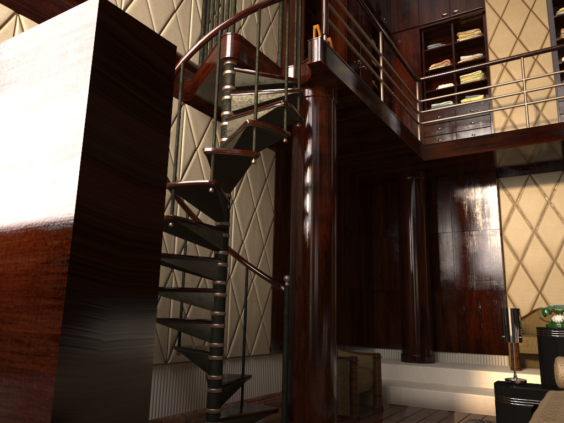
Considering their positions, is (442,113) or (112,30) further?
(442,113)

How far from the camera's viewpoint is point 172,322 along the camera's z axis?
9.10 ft

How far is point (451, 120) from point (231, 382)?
4069 mm

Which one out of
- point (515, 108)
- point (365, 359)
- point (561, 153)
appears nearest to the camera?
point (365, 359)

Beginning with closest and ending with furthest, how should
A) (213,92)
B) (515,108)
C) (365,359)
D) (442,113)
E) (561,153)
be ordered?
1. (213,92)
2. (365,359)
3. (561,153)
4. (515,108)
5. (442,113)

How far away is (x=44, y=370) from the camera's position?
3.84 feet

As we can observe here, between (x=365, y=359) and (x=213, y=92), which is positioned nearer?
(x=213, y=92)

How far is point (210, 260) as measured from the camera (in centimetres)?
269

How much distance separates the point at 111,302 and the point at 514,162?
175 inches

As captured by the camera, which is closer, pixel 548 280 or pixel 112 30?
pixel 112 30

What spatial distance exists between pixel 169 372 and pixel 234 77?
1888mm

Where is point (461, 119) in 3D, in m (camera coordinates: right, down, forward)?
(2.01, -1.03, 5.46)

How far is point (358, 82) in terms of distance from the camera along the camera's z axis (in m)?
3.47

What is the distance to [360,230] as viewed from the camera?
17.4 ft

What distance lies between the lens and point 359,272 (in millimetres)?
5191

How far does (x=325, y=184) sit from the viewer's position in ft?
10.3

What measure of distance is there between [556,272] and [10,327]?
4724 millimetres

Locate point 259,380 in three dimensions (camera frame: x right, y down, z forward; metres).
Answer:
(-0.18, 1.35, 3.92)

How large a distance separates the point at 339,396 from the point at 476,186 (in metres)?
2.78

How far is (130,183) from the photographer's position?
139cm

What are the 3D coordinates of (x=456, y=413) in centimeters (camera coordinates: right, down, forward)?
(132, 153, 369)

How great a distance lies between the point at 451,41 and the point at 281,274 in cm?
379

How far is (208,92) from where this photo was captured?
341cm
